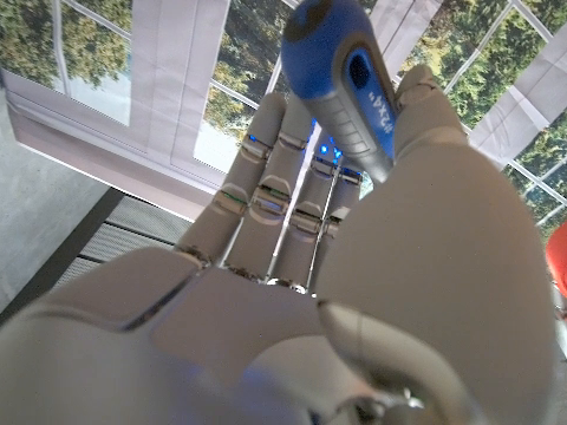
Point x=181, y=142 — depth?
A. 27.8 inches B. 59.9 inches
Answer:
A. 27.8 inches
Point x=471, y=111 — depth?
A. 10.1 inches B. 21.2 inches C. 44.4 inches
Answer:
B. 21.2 inches
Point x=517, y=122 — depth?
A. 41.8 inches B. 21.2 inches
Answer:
B. 21.2 inches
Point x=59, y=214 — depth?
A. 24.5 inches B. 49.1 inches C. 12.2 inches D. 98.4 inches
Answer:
B. 49.1 inches
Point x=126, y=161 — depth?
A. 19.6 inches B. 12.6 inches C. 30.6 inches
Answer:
C. 30.6 inches
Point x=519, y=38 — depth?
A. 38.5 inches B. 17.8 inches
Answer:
B. 17.8 inches
